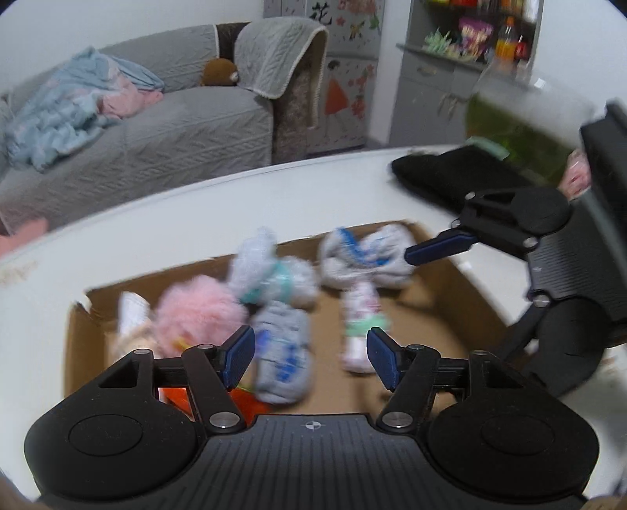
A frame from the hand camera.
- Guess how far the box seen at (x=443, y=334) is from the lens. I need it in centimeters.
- About 25 centimeters
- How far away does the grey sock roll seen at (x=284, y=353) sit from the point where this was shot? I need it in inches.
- About 7 inches
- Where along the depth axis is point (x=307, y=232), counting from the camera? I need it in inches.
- About 13 inches
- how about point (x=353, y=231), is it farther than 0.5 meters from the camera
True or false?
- False
